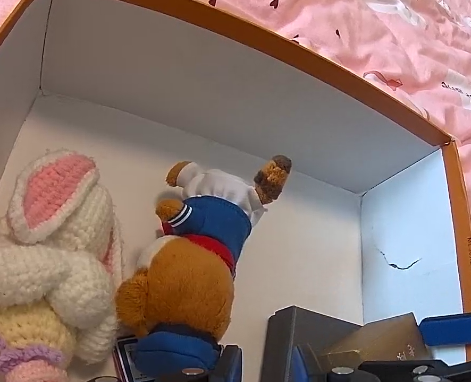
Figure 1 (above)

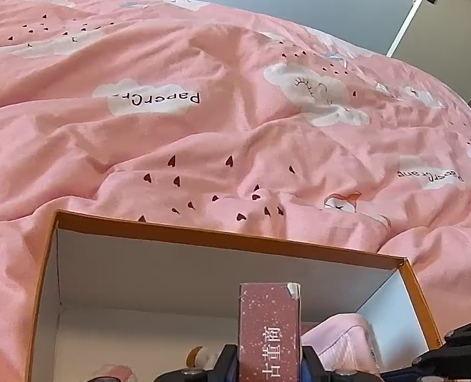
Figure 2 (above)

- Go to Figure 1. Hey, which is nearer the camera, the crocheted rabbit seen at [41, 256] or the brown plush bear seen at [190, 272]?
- the crocheted rabbit
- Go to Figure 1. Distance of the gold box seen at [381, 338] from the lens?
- 8.2 inches
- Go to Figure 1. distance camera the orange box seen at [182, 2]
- 7.9 inches
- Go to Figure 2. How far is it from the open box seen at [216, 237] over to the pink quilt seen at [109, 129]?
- 11.4 inches
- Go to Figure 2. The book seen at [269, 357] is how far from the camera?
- 4.8 inches
